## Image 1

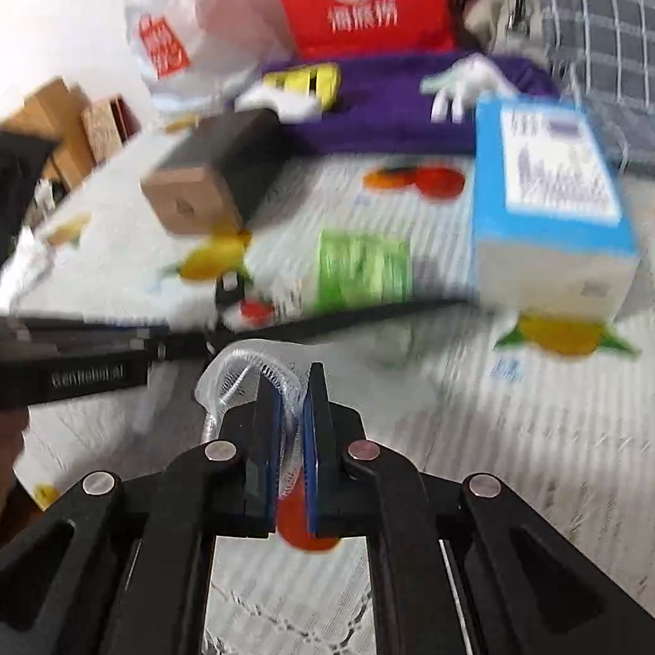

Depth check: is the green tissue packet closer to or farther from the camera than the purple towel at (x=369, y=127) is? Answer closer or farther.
Closer.
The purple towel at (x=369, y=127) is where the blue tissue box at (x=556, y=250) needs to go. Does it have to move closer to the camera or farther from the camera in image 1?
Farther.
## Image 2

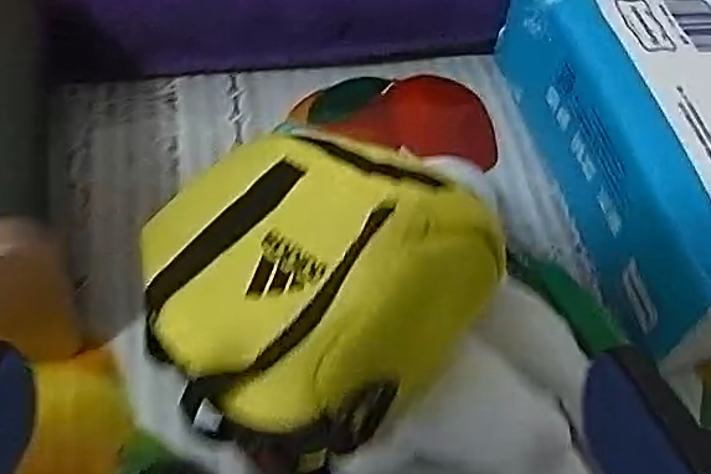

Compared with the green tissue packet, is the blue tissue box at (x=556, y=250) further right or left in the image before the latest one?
Right.
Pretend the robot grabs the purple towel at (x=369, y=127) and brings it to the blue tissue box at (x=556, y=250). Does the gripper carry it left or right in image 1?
Right.
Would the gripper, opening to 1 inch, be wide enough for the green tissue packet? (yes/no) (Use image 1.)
No.
